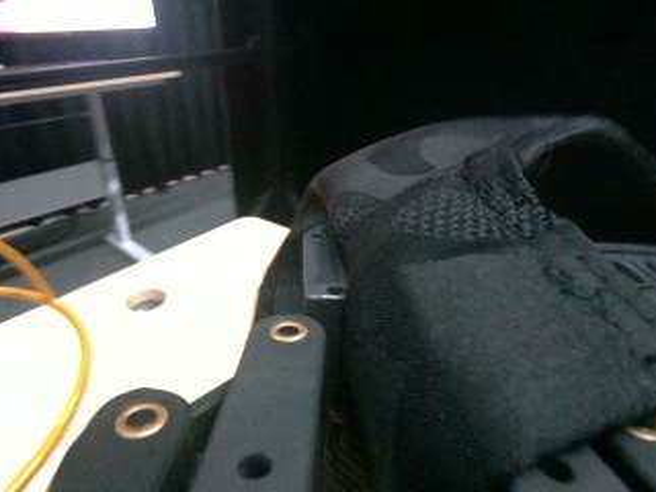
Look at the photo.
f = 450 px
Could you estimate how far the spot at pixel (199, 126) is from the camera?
Roughly 2.56 meters.
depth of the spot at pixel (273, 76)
That's 1.40 meters.
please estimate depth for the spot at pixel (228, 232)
Close to 0.68 meters.
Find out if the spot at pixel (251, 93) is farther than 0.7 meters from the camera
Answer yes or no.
yes
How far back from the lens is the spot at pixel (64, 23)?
1.45 meters, roughly.
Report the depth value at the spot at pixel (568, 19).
The depth is 0.88 meters.
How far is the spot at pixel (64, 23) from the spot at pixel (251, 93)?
Around 0.68 meters.
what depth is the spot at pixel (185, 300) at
Its depth is about 0.52 meters.
